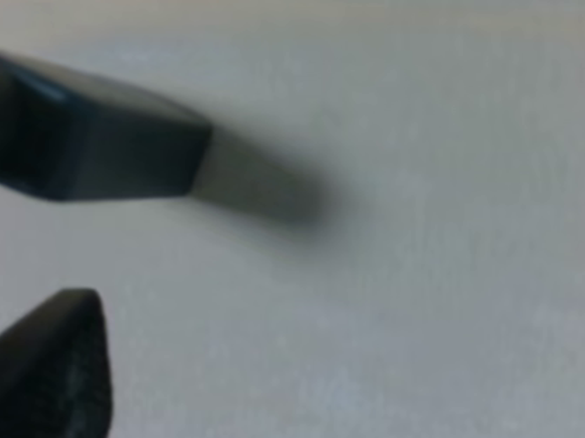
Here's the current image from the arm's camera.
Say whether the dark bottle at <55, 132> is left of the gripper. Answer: yep
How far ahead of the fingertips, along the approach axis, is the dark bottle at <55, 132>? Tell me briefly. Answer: 141 mm from the fingertips.
